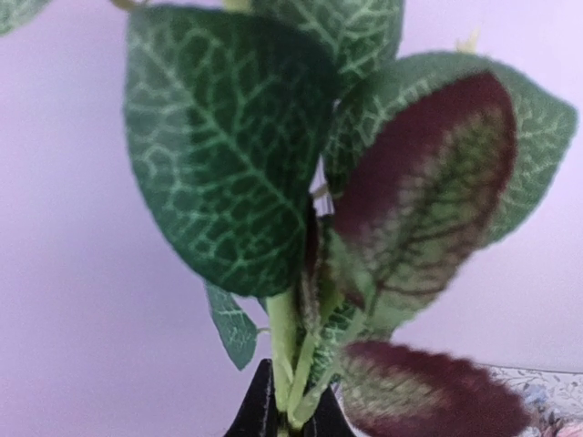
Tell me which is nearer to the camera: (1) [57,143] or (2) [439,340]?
(1) [57,143]

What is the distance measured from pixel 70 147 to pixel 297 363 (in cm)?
32.5

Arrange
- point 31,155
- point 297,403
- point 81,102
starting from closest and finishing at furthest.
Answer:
point 297,403 → point 31,155 → point 81,102

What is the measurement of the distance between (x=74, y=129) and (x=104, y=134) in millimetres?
35

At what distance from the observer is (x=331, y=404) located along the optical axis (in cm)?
6.6

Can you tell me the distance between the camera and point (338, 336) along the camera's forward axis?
6.5 cm

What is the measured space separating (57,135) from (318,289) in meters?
0.329

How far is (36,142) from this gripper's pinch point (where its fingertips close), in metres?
0.325

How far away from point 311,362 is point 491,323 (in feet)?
2.432

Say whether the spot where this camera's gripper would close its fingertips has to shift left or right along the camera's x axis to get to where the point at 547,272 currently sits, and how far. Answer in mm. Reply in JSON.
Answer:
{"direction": "right", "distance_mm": 550}

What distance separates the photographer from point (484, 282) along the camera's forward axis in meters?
0.578

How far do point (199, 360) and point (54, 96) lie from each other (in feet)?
1.229

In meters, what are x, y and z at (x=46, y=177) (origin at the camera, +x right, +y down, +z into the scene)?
(-0.251, -0.039, 0.254)

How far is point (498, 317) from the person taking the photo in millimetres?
581

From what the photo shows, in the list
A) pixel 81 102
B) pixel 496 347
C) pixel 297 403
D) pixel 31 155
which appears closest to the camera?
pixel 297 403

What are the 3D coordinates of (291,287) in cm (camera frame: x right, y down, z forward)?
(0.0, 1.5, 6.4)

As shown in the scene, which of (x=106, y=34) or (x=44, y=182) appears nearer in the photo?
(x=44, y=182)

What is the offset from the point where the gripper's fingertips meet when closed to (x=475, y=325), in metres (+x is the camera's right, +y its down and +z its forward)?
(0.444, 0.213, 0.524)

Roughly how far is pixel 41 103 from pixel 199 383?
0.406m

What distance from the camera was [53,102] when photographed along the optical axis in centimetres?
24.7

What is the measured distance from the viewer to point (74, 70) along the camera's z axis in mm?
257

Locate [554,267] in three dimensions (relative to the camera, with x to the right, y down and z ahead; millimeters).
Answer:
(561, 112, 484)

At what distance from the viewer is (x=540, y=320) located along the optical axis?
528 mm

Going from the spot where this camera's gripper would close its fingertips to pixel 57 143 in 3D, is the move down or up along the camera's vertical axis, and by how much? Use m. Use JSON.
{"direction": "up", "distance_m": 0.126}

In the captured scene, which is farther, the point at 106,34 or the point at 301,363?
the point at 106,34

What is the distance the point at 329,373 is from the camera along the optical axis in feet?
0.223

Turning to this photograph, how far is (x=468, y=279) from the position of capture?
0.595 metres
